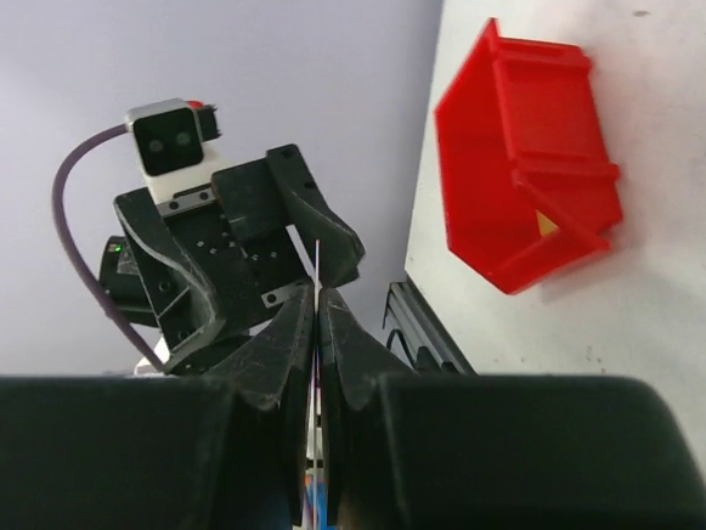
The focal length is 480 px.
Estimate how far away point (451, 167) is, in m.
0.424
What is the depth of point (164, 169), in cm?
31.5
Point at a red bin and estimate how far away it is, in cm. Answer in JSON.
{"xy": [529, 174], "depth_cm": 29.7}
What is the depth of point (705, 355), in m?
0.250
